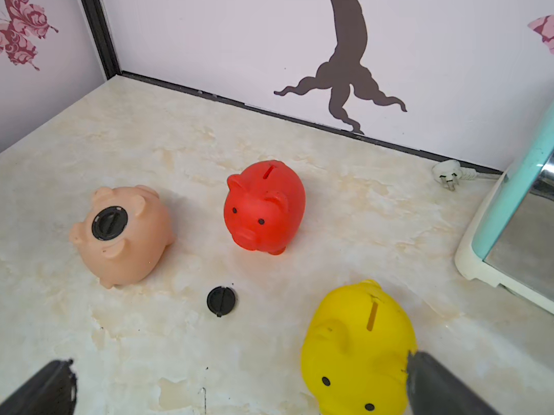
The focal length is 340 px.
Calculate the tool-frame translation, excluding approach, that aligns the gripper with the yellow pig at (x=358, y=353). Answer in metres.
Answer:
Right 0.098m, down 0.160m.
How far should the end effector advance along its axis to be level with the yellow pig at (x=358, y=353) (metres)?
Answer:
Roughly 0.135m.
